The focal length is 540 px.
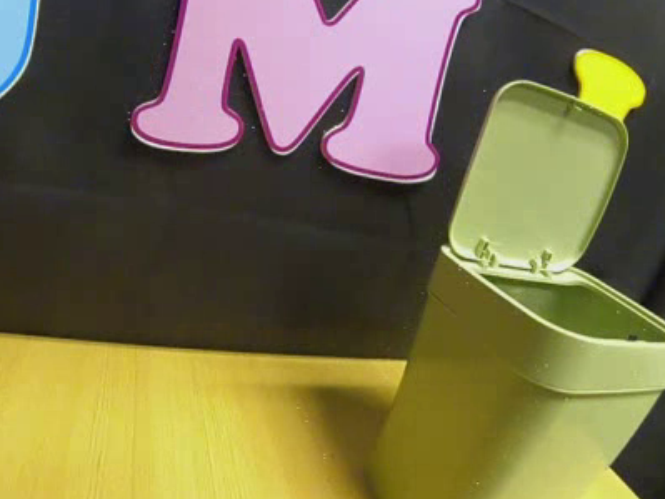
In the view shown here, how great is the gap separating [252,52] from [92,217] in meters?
0.265

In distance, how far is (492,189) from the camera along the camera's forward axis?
494mm

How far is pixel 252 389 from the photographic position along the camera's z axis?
2.114ft

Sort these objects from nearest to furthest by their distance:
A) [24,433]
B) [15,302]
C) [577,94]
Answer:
[24,433] → [15,302] → [577,94]

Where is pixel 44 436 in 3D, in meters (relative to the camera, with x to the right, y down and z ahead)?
(-0.284, 0.217, 0.452)

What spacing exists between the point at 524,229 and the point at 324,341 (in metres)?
0.329

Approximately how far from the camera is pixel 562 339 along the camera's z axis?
1.136 ft

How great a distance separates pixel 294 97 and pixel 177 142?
132mm

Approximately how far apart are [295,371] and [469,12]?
56.7 centimetres

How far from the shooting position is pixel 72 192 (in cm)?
51.3

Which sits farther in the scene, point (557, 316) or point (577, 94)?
point (577, 94)

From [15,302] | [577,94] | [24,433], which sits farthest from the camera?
[577,94]

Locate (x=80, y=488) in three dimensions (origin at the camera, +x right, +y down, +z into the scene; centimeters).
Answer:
(-21.7, 24.9, 40.1)

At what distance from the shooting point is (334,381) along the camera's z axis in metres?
0.716

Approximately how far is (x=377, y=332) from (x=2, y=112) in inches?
22.30

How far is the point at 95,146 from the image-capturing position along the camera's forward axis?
0.498 m

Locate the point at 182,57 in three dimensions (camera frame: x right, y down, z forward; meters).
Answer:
(-0.132, -0.216, 0.478)

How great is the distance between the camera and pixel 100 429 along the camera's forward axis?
0.492 m

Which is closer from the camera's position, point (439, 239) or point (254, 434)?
point (254, 434)

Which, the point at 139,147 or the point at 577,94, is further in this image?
the point at 577,94

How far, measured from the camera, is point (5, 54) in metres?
0.405

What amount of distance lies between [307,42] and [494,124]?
0.205 meters

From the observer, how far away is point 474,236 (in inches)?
20.26
